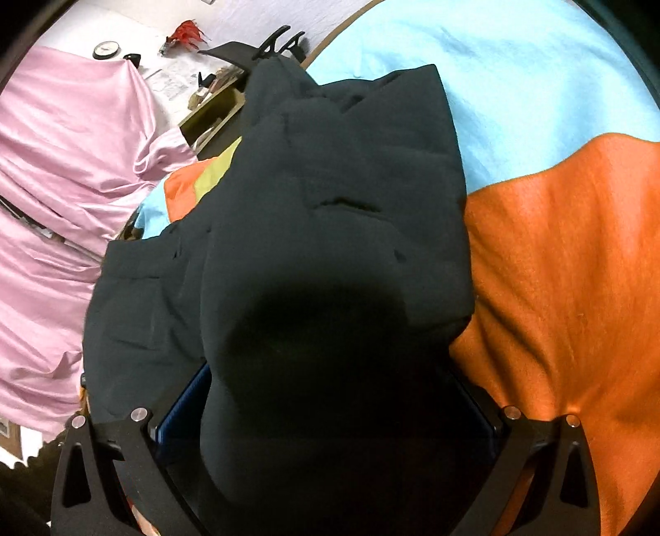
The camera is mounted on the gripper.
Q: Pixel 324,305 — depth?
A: 84mm
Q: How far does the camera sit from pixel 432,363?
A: 88mm
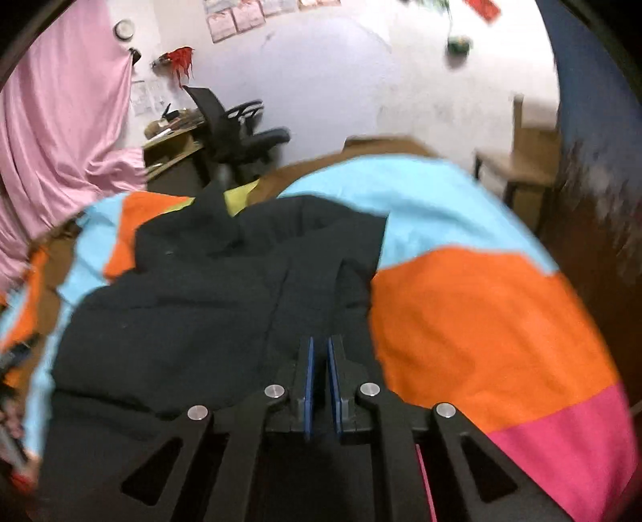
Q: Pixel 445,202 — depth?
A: 285mm
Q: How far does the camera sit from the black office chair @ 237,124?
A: 1067mm
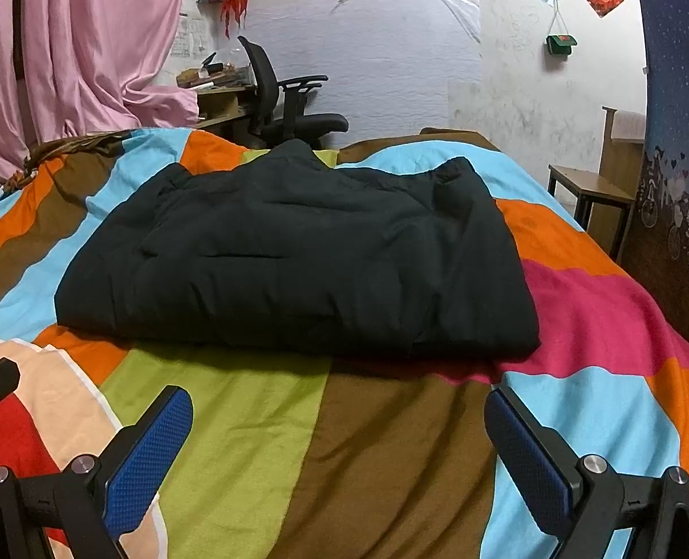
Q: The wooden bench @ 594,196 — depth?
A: 898mm
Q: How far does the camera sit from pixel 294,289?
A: 269mm
